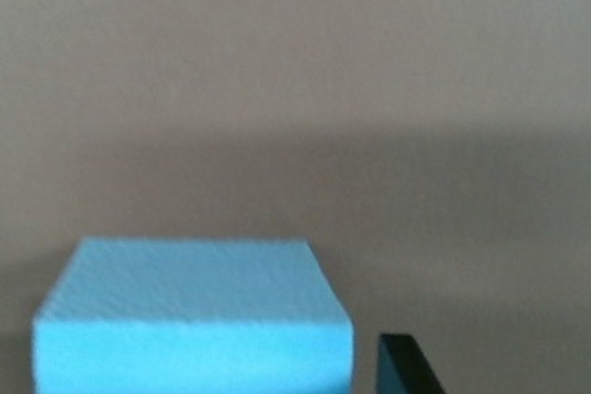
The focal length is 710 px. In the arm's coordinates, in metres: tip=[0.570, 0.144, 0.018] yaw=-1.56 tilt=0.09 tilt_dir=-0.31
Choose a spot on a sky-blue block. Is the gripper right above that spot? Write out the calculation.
Sky-blue block: pixel (188, 382)
Where the gripper would land: (177, 349)
Offset right in the picture ≈ 0.003 m
Offset up in the picture ≈ 0.007 m, after correcting for the viewing angle (in raw pixels, the point is below the landing spot)
Picture right, in the arm's axes = (cos(yaw), sin(yaw)) = (cos(-1.56), sin(-1.56)) = (0.011, -1.000)
Picture up, in the arm's axes = (-sin(yaw), cos(yaw)) = (1.000, 0.011)
Move = offset right × picture right + offset up × picture up = 0.003 × (0.011, -1.000) + 0.007 × (1.000, 0.011) = (0.007, -0.003) m
Target = tip + move = (0.570, 0.144) + (0.007, -0.003) = (0.577, 0.141) m
Length of the move = √(0.007² + (-0.003)²) = 0.008 m
Lined up (within 0.02 m)? 0.008 < 0.02, so yes
